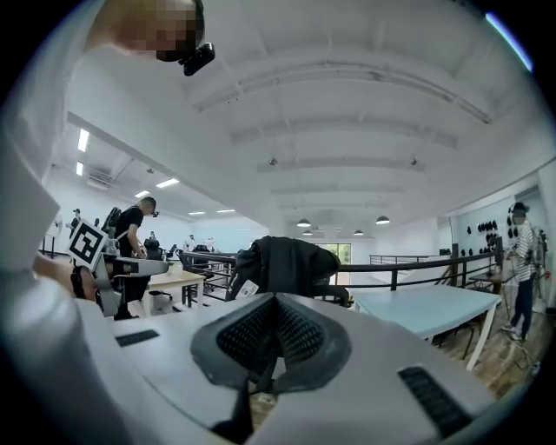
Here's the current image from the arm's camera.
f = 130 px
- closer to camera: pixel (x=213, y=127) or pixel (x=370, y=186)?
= pixel (x=213, y=127)
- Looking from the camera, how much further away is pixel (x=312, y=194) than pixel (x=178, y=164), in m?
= 3.45
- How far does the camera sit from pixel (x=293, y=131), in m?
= 2.31
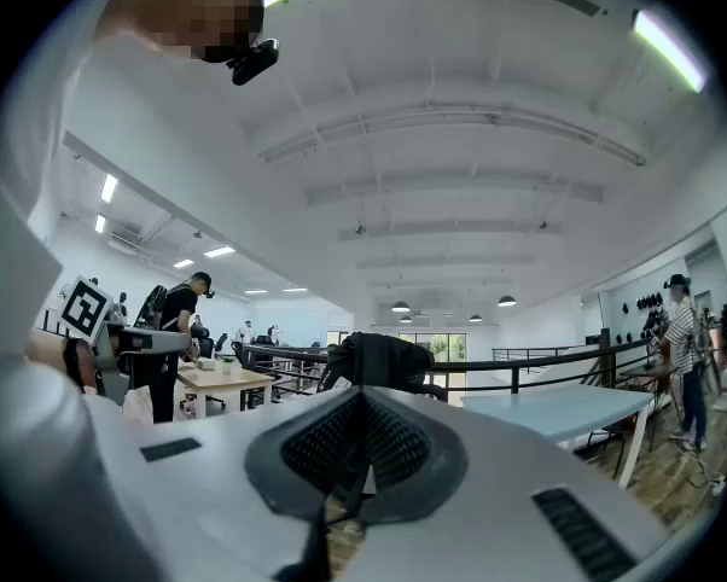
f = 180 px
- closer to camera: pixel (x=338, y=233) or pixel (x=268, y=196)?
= pixel (x=268, y=196)
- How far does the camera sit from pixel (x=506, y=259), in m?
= 4.31
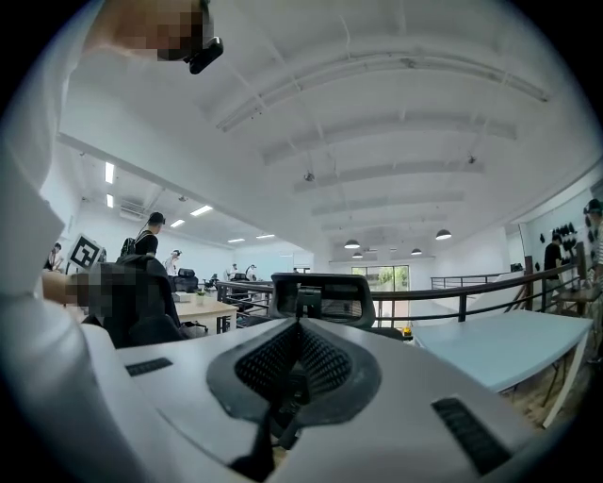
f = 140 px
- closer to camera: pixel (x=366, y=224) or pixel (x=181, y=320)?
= pixel (x=181, y=320)
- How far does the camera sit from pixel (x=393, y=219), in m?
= 4.83
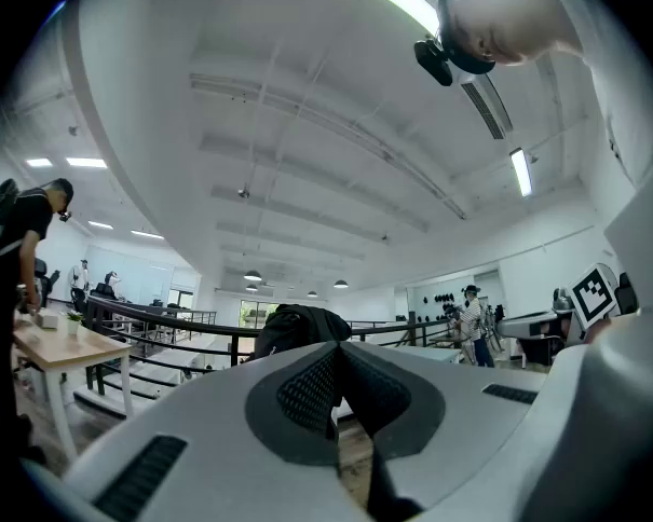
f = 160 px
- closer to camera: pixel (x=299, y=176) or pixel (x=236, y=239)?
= pixel (x=299, y=176)
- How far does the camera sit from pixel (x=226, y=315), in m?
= 5.59
